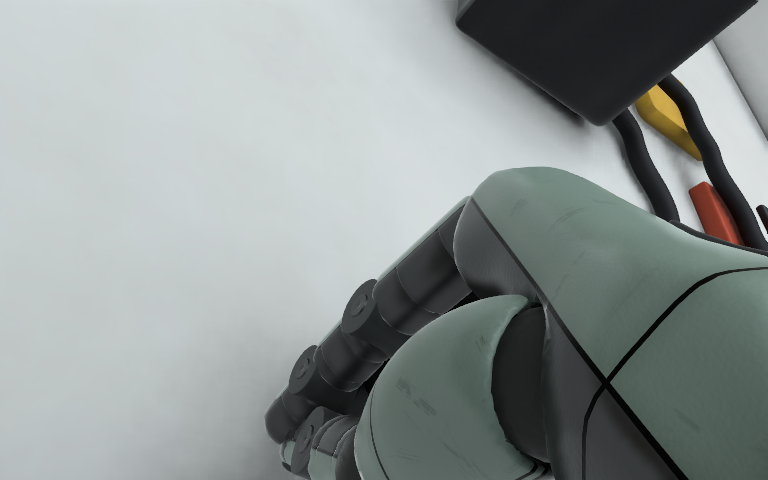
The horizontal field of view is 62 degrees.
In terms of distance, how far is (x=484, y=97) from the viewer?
418 millimetres

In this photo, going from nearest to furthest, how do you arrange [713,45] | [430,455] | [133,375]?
[430,455], [133,375], [713,45]

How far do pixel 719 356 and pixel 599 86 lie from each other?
17.14 inches

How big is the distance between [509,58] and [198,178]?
29.2 cm

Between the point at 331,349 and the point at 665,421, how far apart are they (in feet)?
0.365

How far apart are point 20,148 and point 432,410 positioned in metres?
0.165

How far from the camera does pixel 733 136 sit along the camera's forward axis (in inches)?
32.06

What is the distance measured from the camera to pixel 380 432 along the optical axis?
0.105 metres

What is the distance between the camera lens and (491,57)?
458 millimetres

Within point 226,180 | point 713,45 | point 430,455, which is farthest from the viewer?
point 713,45

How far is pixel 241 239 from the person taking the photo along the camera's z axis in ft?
0.760

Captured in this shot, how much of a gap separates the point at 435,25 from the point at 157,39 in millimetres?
220

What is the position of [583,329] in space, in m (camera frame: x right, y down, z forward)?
(0.024, 0.011, 0.077)

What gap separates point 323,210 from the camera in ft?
0.875

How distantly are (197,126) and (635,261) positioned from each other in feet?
0.660

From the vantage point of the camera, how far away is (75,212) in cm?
19.6

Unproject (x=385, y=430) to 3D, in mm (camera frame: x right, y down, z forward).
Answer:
(0, 31, 103)

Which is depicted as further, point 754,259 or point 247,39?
point 247,39

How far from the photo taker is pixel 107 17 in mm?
246

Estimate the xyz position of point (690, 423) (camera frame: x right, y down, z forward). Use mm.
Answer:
(29, 17, 60)

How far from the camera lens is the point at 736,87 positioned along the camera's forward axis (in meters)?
1.001

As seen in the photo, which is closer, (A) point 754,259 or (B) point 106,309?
(A) point 754,259

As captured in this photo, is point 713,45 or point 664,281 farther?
point 713,45
